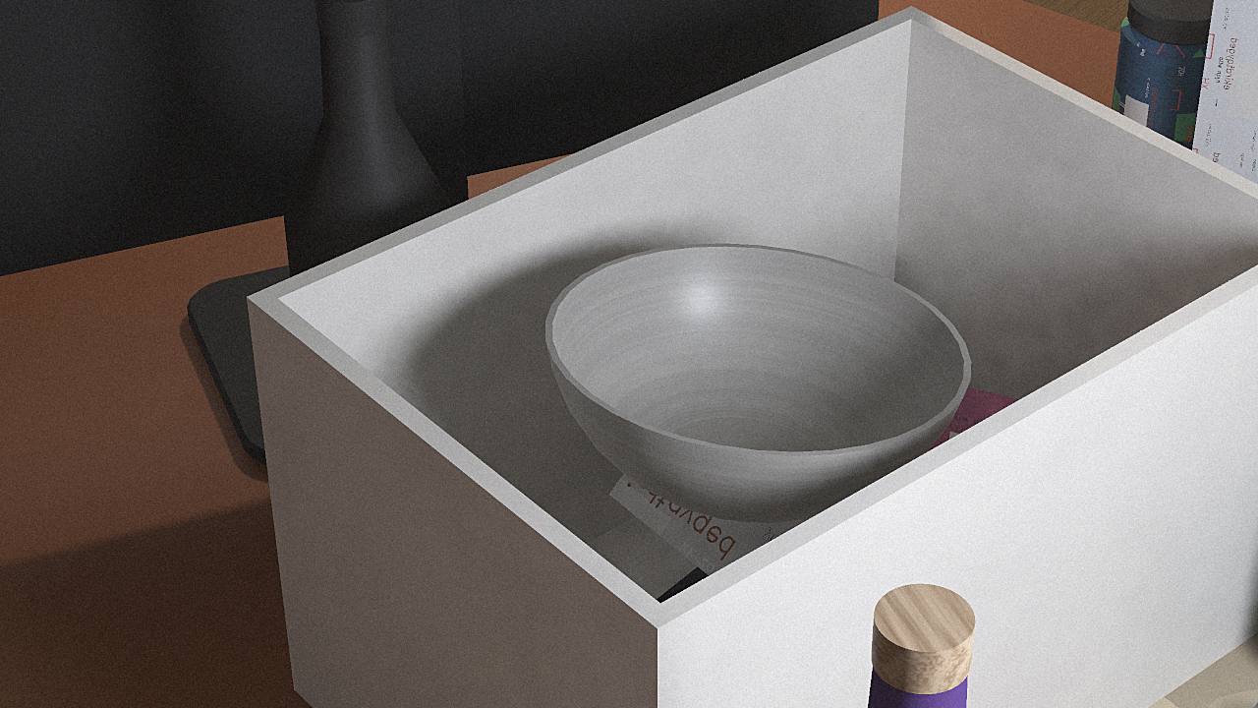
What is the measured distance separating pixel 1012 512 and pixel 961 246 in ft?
0.943

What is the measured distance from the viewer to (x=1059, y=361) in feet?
3.996

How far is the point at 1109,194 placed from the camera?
1145 mm

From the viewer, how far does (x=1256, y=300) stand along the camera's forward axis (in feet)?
3.374

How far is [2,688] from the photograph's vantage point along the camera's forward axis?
45.54 inches

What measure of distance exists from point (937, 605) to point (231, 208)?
62.5 cm

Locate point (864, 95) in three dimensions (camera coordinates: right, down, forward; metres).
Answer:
(0.113, -0.124, 1.209)

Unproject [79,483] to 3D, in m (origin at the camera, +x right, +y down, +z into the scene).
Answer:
(-0.280, 0.066, 1.277)

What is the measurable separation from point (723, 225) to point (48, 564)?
36.9 centimetres

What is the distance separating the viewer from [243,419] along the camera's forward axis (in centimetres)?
130.2

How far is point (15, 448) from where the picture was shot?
4.266ft

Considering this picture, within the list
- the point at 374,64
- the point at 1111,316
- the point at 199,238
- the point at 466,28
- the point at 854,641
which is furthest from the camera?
the point at 199,238

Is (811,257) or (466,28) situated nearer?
(811,257)

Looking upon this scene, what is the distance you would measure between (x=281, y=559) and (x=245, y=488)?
0.177 m

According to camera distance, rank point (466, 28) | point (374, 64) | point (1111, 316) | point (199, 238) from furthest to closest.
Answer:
point (199, 238) → point (466, 28) → point (1111, 316) → point (374, 64)

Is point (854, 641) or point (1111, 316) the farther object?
point (1111, 316)

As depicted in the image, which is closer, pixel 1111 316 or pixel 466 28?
pixel 1111 316

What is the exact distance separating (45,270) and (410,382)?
0.417m

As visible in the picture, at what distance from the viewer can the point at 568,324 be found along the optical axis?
1.044 metres

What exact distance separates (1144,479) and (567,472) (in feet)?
0.949

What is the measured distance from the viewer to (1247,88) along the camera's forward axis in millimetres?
1298

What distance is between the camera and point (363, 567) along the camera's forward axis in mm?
1036

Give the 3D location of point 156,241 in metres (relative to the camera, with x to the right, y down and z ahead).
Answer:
(-0.240, -0.057, 1.273)
